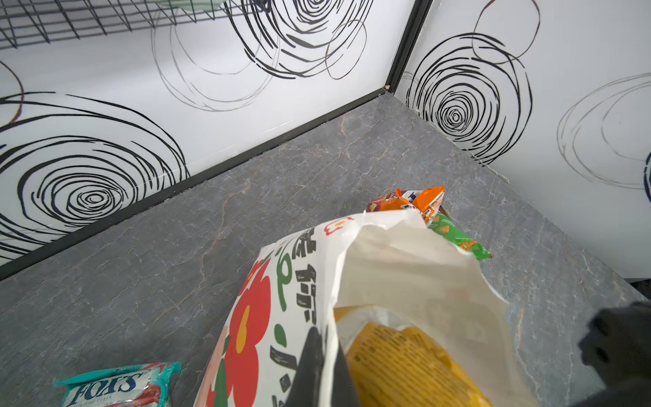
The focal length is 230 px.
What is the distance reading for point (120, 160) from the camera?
1.215ft

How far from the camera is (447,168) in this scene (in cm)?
55.2

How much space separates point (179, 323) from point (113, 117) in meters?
0.293

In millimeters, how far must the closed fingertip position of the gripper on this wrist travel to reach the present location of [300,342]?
12

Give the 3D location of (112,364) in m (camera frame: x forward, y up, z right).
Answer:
(0.292, -0.190, -0.273)

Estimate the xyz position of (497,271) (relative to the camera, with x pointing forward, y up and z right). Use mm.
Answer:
(433, -116, 333)

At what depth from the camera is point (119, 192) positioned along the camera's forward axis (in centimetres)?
40.0

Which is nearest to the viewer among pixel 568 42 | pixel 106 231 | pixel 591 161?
pixel 106 231

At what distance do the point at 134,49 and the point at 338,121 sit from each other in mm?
404

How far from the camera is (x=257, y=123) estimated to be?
49.6 centimetres

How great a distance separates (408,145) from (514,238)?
0.965ft

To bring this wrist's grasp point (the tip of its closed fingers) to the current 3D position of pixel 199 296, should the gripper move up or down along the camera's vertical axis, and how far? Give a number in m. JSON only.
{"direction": "down", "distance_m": 0.077}

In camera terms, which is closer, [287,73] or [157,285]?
[157,285]

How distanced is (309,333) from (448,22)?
71.6 cm

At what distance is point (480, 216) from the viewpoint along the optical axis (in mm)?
493

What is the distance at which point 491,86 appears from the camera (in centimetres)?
53.7

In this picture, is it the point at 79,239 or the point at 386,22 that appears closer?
the point at 79,239

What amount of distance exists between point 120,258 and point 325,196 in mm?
352

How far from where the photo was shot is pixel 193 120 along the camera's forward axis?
1.326 feet

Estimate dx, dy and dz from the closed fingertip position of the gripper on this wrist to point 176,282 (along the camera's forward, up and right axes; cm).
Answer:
(25.4, -5.9, -22.5)

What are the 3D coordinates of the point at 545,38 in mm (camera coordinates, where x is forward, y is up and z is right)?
(438, 303, 427)

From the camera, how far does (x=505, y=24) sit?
0.471 m

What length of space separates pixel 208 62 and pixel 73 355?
16.56 inches

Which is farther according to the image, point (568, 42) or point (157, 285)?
point (568, 42)

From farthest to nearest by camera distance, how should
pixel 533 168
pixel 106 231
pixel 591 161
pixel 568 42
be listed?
pixel 533 168 → pixel 591 161 → pixel 568 42 → pixel 106 231

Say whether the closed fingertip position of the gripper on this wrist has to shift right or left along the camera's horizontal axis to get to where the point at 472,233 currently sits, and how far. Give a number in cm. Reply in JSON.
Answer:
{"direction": "right", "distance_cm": 30.5}

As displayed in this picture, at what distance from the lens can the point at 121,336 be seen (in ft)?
1.010
